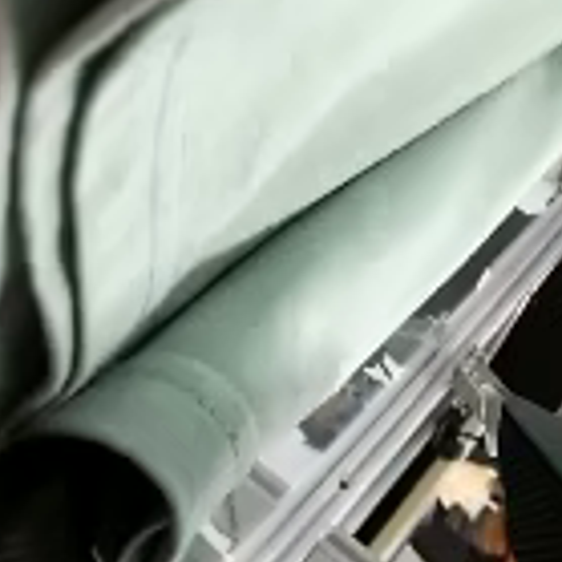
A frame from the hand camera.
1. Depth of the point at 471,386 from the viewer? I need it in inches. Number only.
26.0
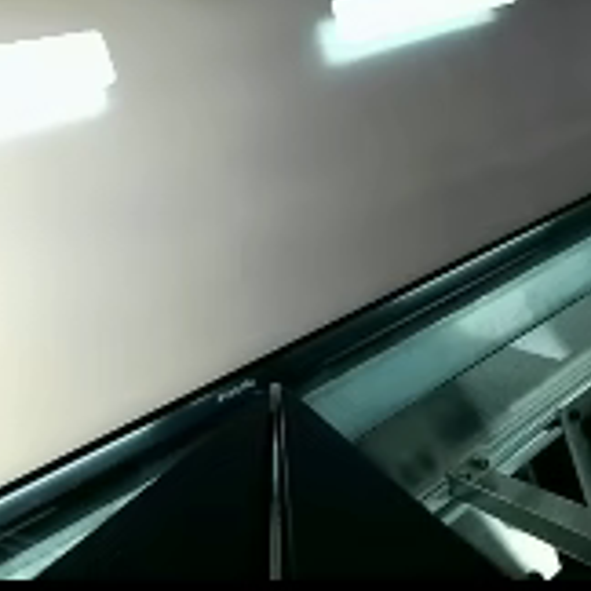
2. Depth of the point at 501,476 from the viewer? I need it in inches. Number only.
21.7
